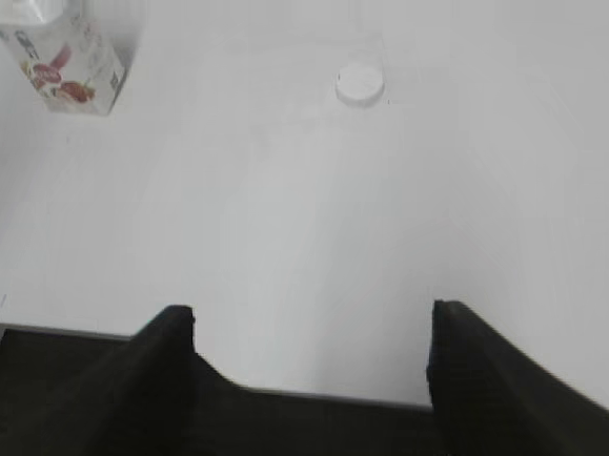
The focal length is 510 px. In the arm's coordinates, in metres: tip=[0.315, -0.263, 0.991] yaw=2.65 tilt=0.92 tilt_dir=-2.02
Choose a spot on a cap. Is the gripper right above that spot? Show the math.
Cap: pixel (358, 83)
Spot straight below the gripper: (325, 443)
Offset right in the picture: about 0.033 m
Offset up in the picture: about 0.275 m
Picture right, in the arm's axes = (cos(yaw), sin(yaw)) = (cos(2.65), sin(2.65)) = (-0.882, 0.472)
Picture up, in the arm's axes = (-sin(yaw), cos(yaw)) = (-0.472, -0.882)
Move = offset right * picture right + offset up * picture up = 0.033 * (-0.882, 0.472) + 0.275 * (-0.472, -0.882) = (-0.159, -0.227) m
Target = tip + move = (0.315, -0.263) + (-0.159, -0.227) = (0.156, -0.490) m
Distance to move = sqrt((-0.159)^2 + (-0.227)^2) = 0.277 m
Lined up (within 0.02 m)? 0.277 >= 0.02, so no
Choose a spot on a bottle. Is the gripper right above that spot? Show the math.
Bottle: pixel (64, 58)
Spot straight below the gripper: (325, 443)
Offset right in the picture: about -0.184 m
Offset up in the picture: about 0.260 m
Picture right, in the arm's axes = (cos(yaw), sin(yaw)) = (cos(2.65), sin(2.65)) = (-0.882, 0.472)
Picture up, in the arm's axes = (-sin(yaw), cos(yaw)) = (-0.472, -0.882)
Move = offset right * picture right + offset up * picture up = -0.184 * (-0.882, 0.472) + 0.260 * (-0.472, -0.882) = (0.040, -0.316) m
Target = tip + move = (0.315, -0.263) + (0.040, -0.316) = (0.355, -0.579) m
Distance to move = sqrt(0.040^2 + (-0.316)^2) = 0.319 m
Lined up (within 0.02 m)? 0.319 >= 0.02, so no
